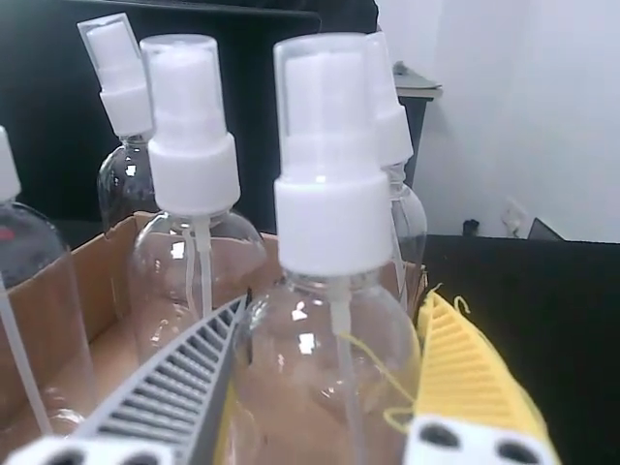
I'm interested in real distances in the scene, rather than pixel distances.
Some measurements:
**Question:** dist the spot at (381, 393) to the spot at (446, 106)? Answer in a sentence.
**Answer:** As the crow flies, the spot at (381, 393) to the spot at (446, 106) is 58.8 in.

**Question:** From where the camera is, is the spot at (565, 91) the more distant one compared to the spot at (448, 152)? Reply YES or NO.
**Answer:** NO.

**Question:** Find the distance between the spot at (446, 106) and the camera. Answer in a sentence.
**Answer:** Measured from the camera, the spot at (446, 106) is 56.9 in away.

